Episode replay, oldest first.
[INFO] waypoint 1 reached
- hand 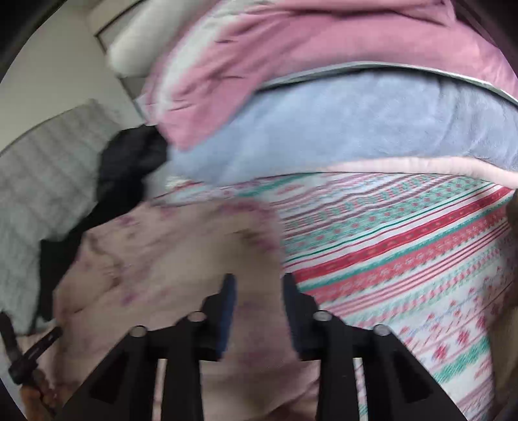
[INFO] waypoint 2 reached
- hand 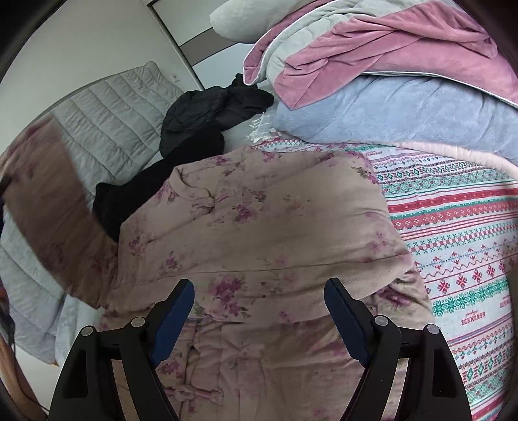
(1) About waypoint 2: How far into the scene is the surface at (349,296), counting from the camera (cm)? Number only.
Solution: 9
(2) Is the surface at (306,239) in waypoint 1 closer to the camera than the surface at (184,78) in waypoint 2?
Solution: yep
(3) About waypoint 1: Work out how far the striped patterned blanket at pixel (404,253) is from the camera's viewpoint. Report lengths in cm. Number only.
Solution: 17
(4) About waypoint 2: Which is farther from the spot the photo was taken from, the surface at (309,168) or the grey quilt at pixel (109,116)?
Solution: grey quilt at pixel (109,116)
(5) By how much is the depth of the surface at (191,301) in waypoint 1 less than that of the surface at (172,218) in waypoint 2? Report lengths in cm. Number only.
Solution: 20
